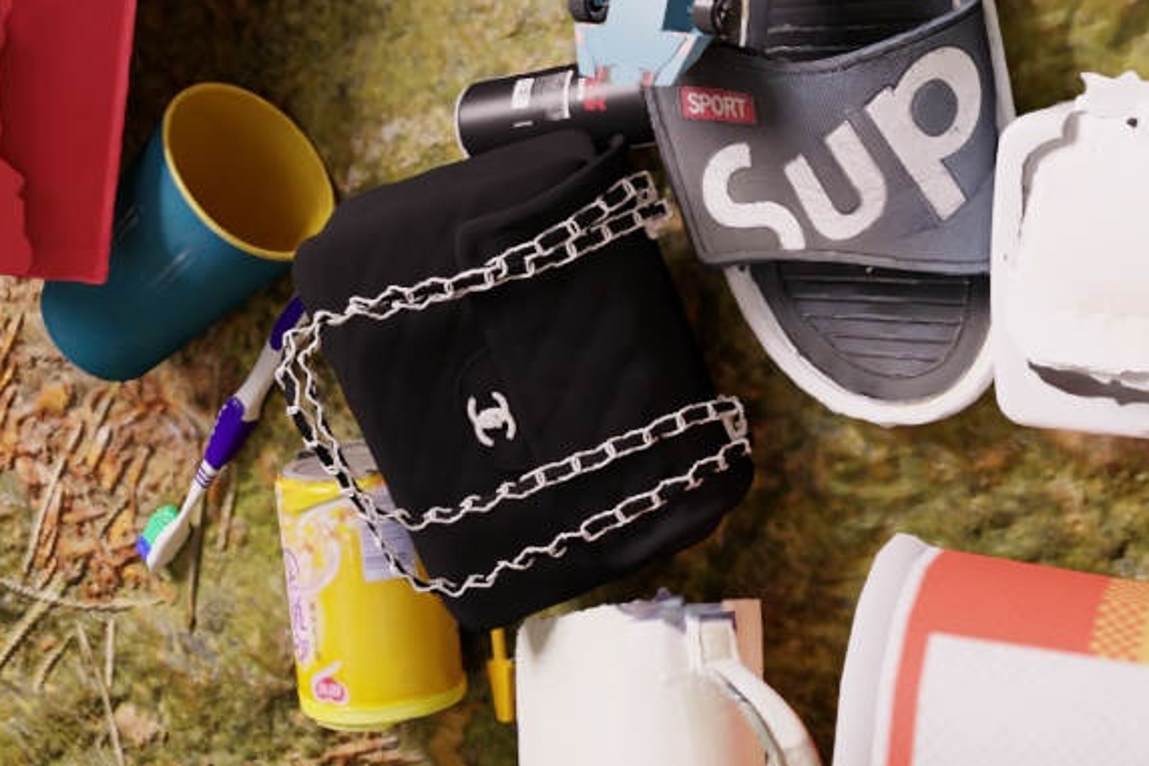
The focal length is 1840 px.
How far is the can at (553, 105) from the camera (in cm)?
64.0
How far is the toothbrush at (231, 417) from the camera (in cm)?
78.4
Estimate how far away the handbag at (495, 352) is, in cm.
61.6
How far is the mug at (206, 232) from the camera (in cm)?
74.5
